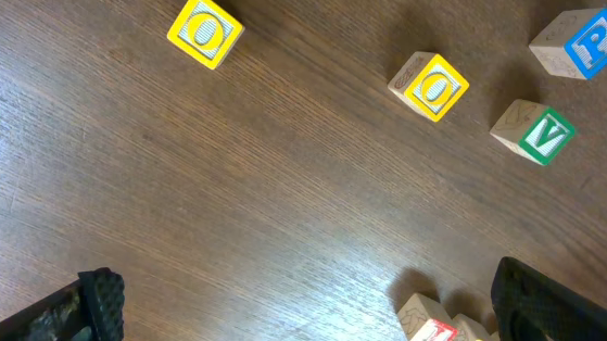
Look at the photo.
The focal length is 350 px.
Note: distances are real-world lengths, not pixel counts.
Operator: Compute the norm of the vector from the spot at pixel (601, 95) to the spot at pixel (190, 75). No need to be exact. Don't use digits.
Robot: Twenty-nine centimetres.
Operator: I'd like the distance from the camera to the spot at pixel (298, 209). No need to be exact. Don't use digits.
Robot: Twenty-seven centimetres.
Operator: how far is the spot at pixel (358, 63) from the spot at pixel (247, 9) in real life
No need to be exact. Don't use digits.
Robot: Eight centimetres.
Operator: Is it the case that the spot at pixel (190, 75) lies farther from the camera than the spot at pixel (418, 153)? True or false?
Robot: False.
